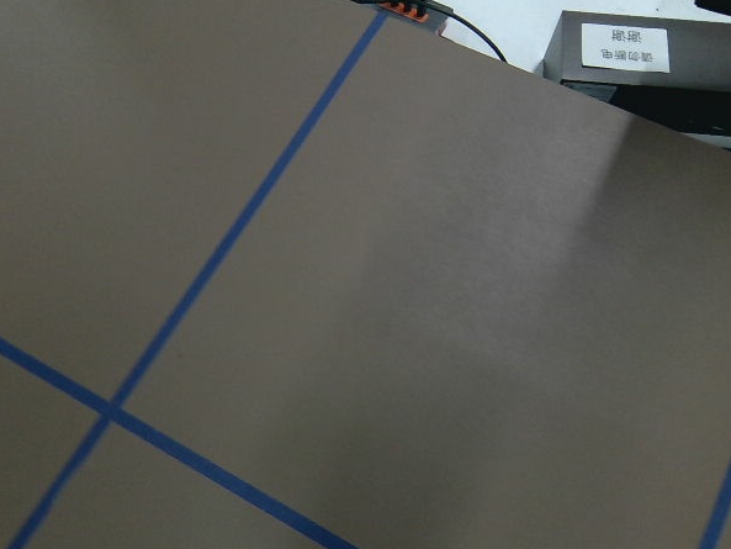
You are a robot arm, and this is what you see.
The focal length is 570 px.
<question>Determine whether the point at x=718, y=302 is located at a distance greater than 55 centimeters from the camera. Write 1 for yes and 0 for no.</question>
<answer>0</answer>
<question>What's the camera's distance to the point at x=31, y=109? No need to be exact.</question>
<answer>Around 48 centimeters.</answer>
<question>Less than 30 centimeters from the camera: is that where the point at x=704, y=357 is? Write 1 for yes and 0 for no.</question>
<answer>0</answer>
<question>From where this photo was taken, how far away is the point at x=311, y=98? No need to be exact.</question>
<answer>About 47 centimeters from the camera.</answer>
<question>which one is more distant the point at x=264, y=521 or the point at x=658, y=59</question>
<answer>The more distant is the point at x=658, y=59.</answer>
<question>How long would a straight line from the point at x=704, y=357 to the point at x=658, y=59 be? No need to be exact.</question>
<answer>Roughly 29 centimeters.</answer>
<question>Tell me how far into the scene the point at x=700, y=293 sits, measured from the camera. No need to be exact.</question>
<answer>41 centimeters.</answer>
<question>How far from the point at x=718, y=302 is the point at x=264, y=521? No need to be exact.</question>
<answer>36 centimeters or so.</answer>
